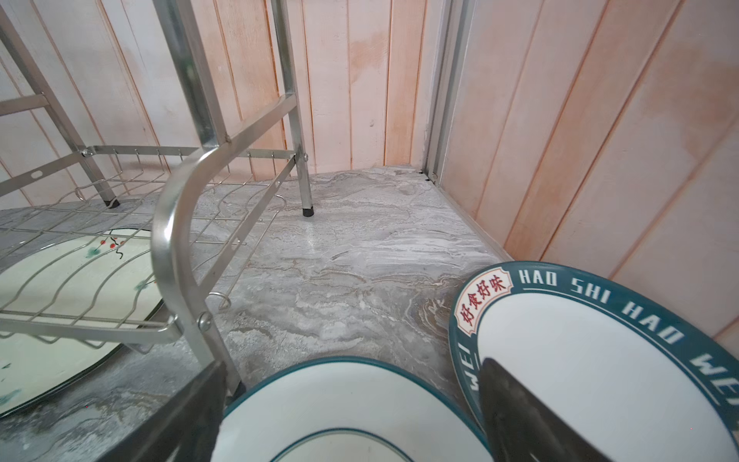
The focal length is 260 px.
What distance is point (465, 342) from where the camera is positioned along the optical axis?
0.201 meters

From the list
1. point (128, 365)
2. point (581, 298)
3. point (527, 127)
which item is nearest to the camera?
point (128, 365)

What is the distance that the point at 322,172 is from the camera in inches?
19.74

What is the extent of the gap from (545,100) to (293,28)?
35.1 cm

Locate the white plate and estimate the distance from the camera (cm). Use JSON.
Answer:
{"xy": [347, 411], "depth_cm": 17.0}

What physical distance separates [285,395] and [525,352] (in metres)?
0.187

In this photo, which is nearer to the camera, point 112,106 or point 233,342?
point 233,342

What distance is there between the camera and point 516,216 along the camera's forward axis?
35.9cm

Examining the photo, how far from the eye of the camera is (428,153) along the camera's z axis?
51.4cm

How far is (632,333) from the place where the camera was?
0.212 metres

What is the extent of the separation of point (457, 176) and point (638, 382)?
349mm

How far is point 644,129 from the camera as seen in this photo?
0.715 ft

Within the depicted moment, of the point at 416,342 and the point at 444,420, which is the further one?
the point at 416,342

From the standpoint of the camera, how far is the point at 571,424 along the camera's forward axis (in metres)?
0.170

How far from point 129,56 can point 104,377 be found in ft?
1.284

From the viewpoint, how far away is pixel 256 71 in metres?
0.403

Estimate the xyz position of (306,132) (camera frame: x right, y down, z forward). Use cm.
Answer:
(-7.9, -15.7, 46.2)

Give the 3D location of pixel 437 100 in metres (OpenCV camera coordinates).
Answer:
(0.154, -0.210, 0.461)

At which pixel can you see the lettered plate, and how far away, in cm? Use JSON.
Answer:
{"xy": [599, 360], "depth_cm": 19.8}

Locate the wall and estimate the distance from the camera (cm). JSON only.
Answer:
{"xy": [599, 160], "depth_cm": 25.3}
